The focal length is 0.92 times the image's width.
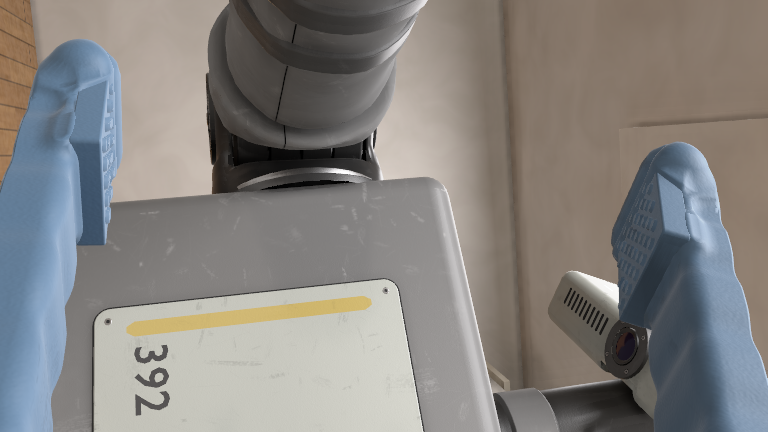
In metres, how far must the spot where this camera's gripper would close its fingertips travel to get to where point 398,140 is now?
4.612

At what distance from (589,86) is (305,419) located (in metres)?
3.647

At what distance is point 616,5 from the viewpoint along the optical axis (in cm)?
340.0

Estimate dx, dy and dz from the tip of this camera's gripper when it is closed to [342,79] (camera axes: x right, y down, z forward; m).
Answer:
(-0.020, -0.050, 0.170)

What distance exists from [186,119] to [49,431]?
15.075 ft

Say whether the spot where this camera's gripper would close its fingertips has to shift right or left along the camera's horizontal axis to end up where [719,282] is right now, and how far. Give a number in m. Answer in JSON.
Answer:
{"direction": "right", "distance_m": 0.063}

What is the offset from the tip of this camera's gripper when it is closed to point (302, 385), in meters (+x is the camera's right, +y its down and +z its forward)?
(-0.042, 0.104, 0.187)

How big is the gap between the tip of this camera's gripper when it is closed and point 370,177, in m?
0.281

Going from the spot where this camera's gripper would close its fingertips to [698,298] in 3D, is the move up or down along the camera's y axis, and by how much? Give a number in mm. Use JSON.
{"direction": "down", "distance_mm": 32}

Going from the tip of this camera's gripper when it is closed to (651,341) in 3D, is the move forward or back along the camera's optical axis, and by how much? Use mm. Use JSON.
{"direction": "back", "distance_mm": 34}

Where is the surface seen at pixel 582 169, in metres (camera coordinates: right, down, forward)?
(1.096, -0.257, 3.896)

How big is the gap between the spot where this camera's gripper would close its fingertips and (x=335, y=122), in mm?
220

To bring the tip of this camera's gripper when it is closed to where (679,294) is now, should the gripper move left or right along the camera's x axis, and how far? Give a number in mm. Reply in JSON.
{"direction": "right", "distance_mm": 56}

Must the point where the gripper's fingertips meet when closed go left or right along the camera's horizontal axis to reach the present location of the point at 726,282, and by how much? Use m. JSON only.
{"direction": "right", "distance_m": 0.065}

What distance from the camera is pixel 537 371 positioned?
4804 mm

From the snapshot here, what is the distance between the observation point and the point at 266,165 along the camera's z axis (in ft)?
1.469

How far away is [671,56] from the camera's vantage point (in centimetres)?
300.8

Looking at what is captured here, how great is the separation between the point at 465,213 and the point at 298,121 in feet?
14.935

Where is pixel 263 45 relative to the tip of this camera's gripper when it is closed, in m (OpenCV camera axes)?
(-0.057, -0.064, 0.156)

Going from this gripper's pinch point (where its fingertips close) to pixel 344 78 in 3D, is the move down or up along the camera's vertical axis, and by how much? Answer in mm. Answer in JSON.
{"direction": "up", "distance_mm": 51}
